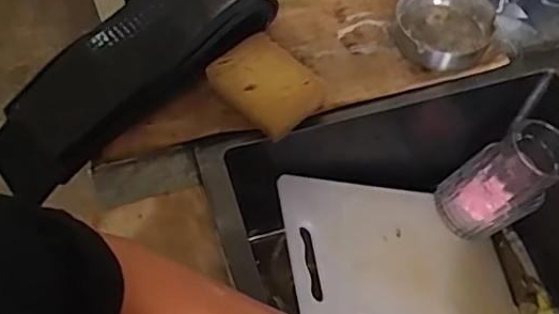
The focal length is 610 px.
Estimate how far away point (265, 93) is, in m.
0.558
